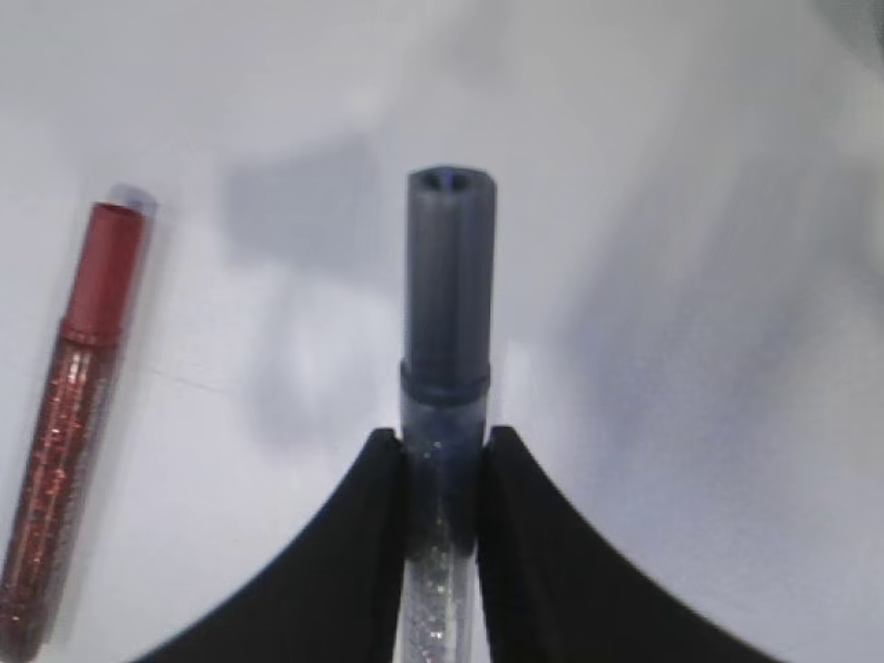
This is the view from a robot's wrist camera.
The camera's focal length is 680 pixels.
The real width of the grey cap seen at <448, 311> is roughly 12 millimetres.
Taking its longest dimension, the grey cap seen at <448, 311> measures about 34 millimetres.
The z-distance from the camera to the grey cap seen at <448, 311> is 92 millimetres.
